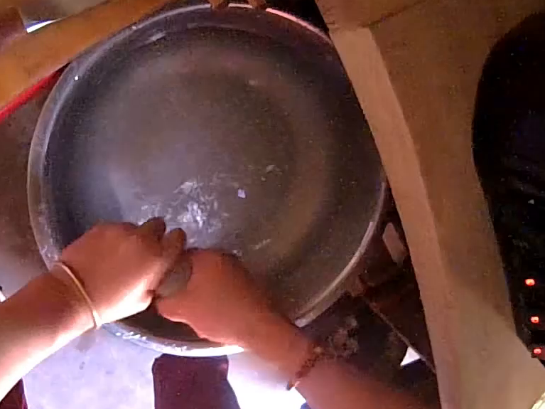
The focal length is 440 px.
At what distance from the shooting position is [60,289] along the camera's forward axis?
0.280 m

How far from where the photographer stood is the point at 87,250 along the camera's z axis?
314 millimetres

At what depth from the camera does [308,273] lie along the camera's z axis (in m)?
0.512

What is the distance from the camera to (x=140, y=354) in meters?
0.977

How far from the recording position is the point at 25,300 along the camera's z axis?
253 millimetres

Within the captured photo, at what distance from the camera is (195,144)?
1.503 feet

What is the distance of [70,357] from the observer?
0.920 m

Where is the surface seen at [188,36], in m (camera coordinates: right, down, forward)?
(-0.082, -0.183, 0.440)

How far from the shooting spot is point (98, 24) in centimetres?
29.4

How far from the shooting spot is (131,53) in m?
0.419
